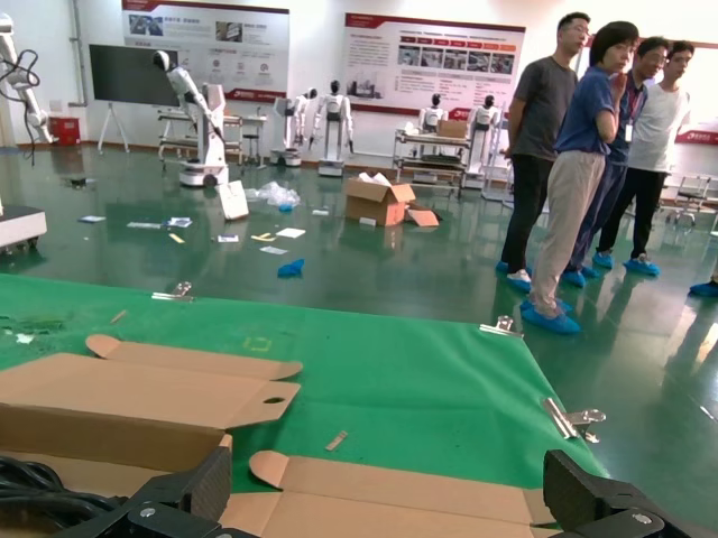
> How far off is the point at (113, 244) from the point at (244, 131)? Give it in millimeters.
Approx. 3618 mm.
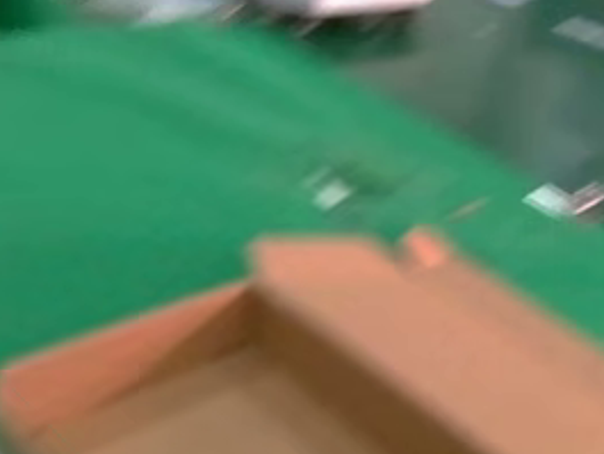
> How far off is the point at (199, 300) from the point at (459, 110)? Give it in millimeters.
Approx. 2598 mm.
